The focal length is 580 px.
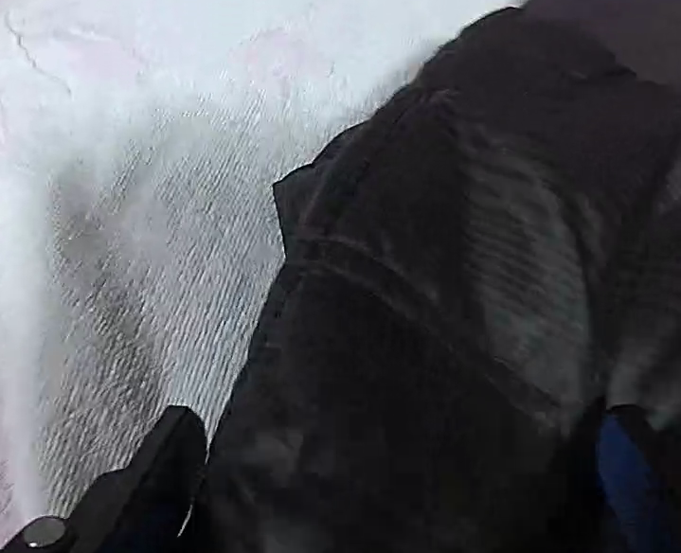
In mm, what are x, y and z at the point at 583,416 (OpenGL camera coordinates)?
(43, -25, -95)

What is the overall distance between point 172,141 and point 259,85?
0.038 metres

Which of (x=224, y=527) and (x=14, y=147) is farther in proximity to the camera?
(x=14, y=147)

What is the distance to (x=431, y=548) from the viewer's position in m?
0.086

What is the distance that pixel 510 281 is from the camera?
0.343 feet

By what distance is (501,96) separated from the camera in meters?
0.127

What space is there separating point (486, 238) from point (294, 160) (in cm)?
8.9

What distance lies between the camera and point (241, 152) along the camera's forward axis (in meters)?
0.182

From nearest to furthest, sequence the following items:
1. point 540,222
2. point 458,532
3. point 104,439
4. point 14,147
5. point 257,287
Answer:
point 458,532 < point 540,222 < point 104,439 < point 257,287 < point 14,147

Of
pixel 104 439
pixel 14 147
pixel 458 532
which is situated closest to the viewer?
pixel 458 532

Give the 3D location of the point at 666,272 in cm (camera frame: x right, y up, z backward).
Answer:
(6.6, 0.1, -10.5)

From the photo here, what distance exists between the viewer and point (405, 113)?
0.411 feet

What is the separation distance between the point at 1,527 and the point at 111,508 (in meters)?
0.084

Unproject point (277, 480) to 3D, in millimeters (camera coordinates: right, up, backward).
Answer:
(-11, -35, -94)

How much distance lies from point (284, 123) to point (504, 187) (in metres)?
0.098

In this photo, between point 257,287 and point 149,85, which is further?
point 149,85

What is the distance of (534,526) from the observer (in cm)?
8.7

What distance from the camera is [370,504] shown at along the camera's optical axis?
9.0cm

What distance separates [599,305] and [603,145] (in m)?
0.040

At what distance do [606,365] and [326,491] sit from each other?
55mm

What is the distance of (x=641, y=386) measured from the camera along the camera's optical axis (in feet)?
0.316

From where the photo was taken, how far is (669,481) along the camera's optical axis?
7.2 cm

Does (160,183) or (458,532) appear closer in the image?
(458,532)
